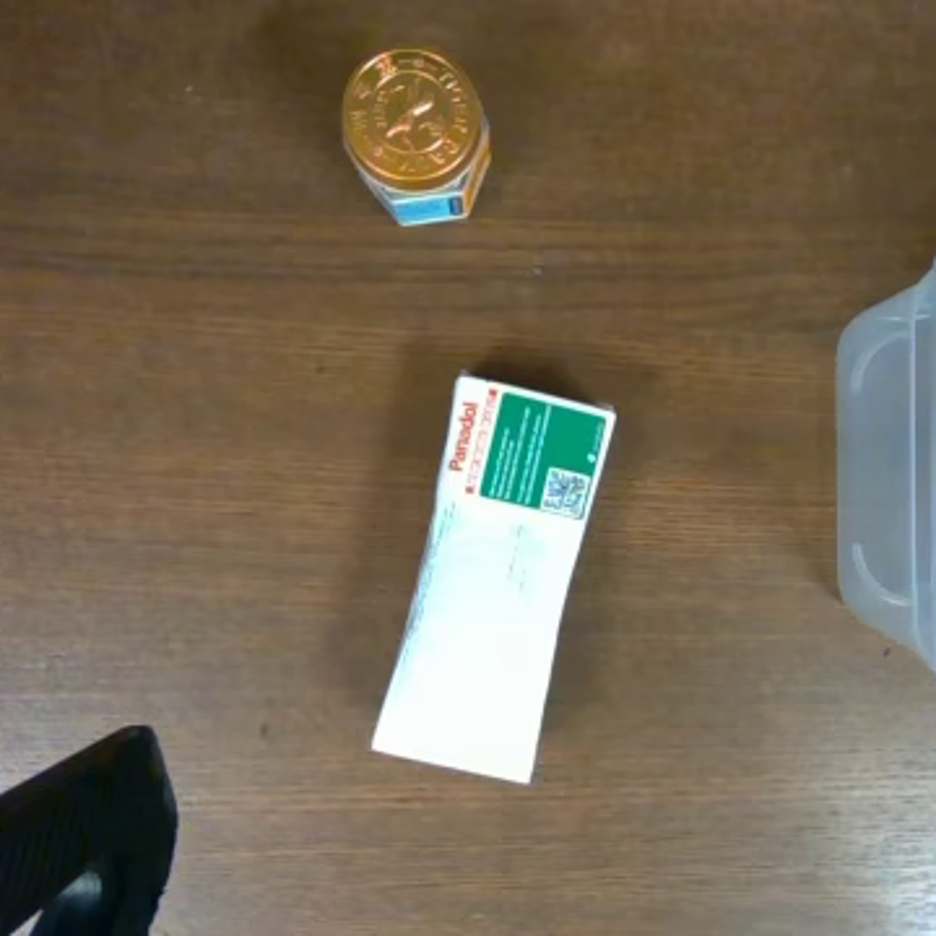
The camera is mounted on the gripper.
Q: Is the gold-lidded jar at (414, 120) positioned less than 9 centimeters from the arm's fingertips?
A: no
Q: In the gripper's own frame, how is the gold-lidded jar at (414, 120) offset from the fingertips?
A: left: 4.9 centimeters, then up: 5.6 centimeters, then forward: 18.8 centimeters
